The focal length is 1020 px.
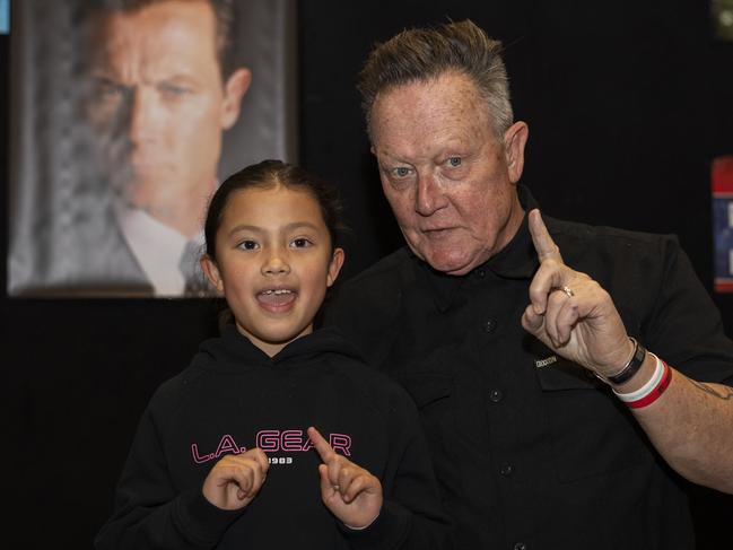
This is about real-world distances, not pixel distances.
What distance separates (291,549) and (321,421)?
24 cm

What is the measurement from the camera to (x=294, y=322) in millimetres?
2037

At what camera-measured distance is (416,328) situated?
2.33 meters

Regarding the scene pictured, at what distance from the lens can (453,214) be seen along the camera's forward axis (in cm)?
216

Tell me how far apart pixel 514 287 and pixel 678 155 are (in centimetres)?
137

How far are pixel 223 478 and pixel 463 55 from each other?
3.41ft

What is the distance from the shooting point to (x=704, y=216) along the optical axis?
133 inches

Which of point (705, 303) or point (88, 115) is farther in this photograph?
point (88, 115)

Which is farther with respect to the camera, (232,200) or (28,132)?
(28,132)

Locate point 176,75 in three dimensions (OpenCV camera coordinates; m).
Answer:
(-0.59, -0.62, 3.16)

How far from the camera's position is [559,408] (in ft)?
7.09

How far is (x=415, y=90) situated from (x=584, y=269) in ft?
1.79

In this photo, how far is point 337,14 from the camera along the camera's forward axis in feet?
10.6

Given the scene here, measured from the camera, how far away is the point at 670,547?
2.17 meters

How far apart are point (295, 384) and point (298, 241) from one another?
11.8 inches

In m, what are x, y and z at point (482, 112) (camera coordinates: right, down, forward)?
(0.25, -0.35, 2.18)

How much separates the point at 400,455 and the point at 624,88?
185 centimetres

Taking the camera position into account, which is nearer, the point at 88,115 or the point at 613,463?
the point at 613,463

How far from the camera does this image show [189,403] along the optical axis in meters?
2.00

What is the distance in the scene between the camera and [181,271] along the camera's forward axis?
3.16m

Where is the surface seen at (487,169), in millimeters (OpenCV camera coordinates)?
(258, -224, 2172)
